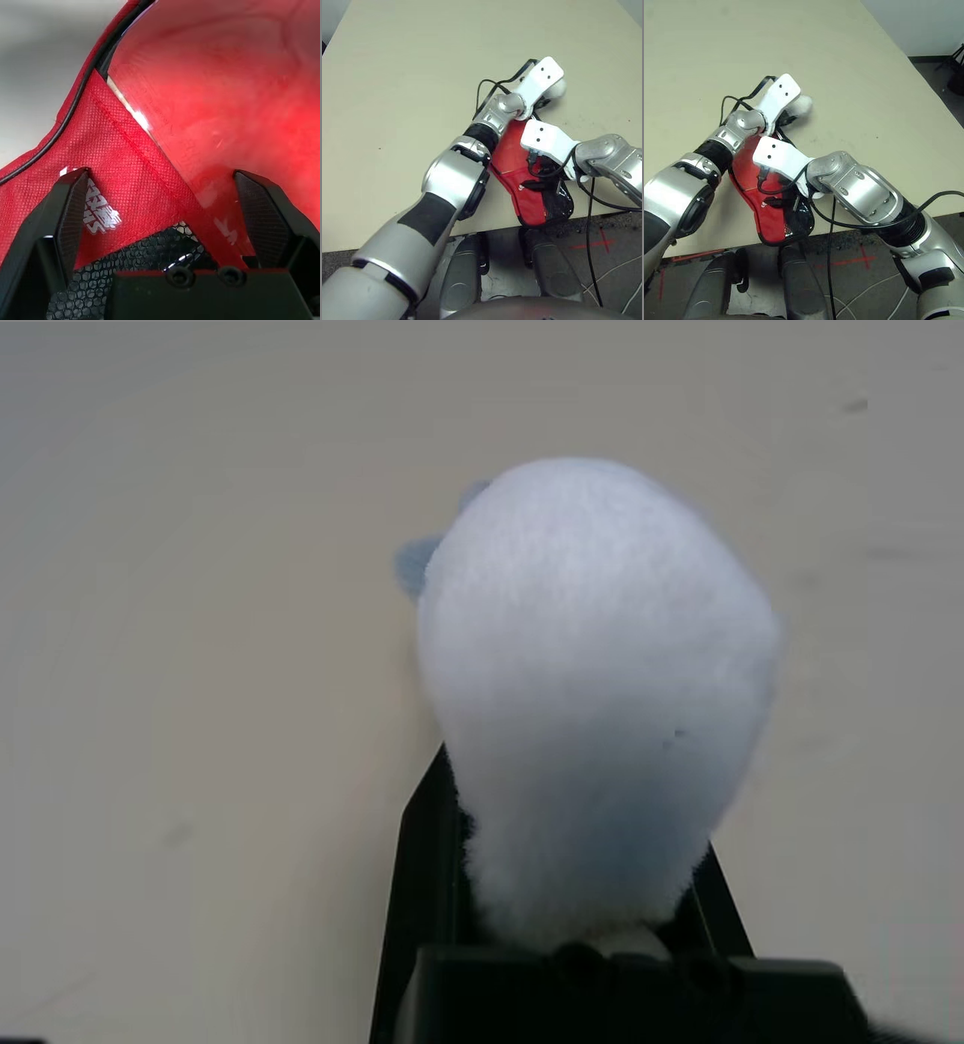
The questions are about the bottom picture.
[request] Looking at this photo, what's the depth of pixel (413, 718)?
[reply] 18.9 cm
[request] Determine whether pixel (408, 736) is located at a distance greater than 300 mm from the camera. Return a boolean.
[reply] False
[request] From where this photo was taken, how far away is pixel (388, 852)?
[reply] 16.5 cm
